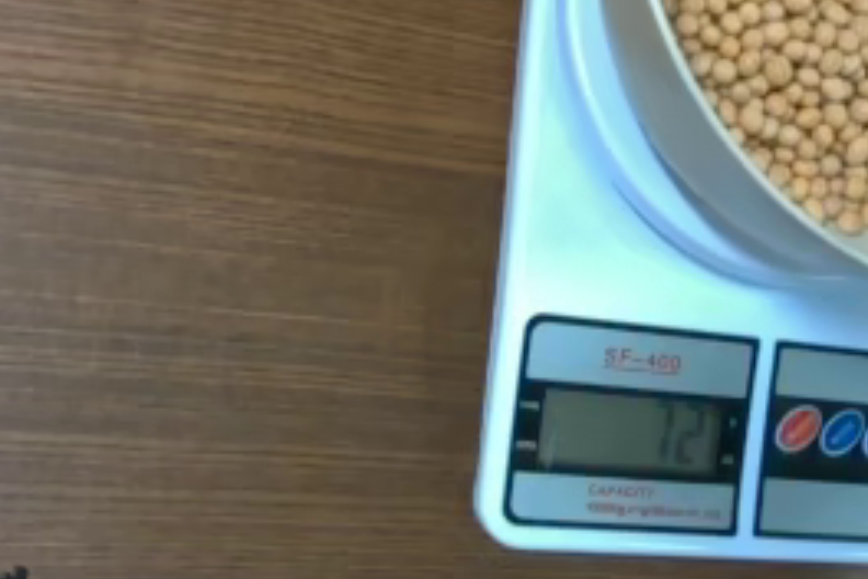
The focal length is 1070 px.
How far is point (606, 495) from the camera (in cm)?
28.6
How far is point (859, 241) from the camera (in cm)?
28.4
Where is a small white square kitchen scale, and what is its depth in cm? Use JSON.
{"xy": [731, 393], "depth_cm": 29.6}
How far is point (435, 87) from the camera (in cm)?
30.1
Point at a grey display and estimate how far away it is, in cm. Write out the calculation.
Pixel: (636, 432)
Edge pixels: (542, 426), (719, 439)
Size in pixels = √((719 − 542)² + (439 − 426)²) = 177 px
True size ≈ 5.1 cm
Depth = focal length × true size / size in pixels = 1070 × 5.1 / 177 = 30.8 cm
